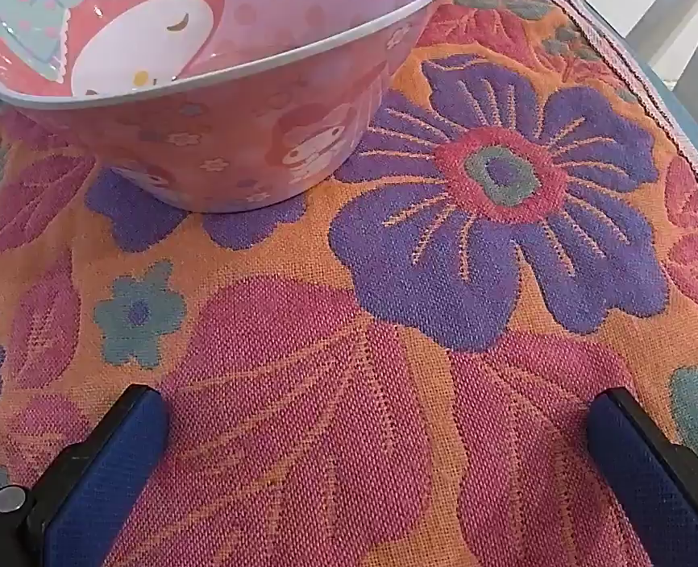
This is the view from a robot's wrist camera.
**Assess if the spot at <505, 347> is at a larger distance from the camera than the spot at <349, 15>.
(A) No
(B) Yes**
A

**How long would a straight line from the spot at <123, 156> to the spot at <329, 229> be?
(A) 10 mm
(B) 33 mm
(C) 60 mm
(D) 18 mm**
C

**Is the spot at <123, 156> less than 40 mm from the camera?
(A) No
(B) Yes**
A

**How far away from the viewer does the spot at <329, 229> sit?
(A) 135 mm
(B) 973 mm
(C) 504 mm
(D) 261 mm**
A

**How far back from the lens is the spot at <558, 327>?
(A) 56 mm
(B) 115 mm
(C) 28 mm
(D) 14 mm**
B

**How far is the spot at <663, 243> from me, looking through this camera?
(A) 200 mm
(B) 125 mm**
B

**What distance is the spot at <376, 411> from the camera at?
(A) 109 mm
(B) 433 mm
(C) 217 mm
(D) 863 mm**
A

